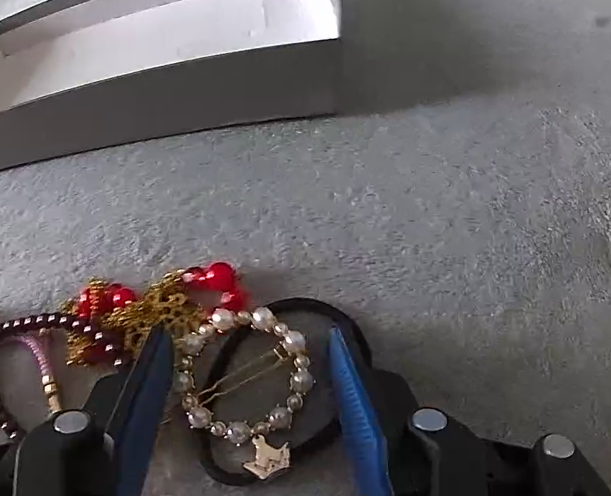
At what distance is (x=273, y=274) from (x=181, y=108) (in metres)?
0.09

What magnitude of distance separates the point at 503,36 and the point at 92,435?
281mm

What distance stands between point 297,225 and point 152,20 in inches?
9.36

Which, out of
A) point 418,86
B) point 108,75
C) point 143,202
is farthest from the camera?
point 108,75

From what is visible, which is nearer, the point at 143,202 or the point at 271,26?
the point at 143,202

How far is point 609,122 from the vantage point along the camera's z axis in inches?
6.88

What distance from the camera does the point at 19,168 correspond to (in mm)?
197

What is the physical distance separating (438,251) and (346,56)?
0.14m

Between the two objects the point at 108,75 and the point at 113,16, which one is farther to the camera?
the point at 113,16

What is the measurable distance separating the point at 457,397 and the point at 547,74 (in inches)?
7.24

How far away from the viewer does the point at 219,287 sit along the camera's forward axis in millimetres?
136

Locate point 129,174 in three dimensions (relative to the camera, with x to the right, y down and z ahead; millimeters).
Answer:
(-77, -33, 182)

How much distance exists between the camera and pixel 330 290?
0.14m

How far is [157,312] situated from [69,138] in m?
0.11

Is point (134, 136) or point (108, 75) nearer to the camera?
point (134, 136)

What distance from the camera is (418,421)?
75 mm

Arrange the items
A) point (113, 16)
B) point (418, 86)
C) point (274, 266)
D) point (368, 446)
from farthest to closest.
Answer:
point (113, 16)
point (418, 86)
point (274, 266)
point (368, 446)

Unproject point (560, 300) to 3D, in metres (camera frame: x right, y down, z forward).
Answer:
(0.083, 0.017, 0.125)

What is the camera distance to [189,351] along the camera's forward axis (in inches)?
4.90

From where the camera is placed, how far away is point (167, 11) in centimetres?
29.5

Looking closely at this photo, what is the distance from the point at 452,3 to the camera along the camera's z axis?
0.26 metres

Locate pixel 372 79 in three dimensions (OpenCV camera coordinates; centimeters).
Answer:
(3.5, -8.4, 20.9)

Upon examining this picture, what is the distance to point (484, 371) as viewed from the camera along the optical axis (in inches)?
4.55
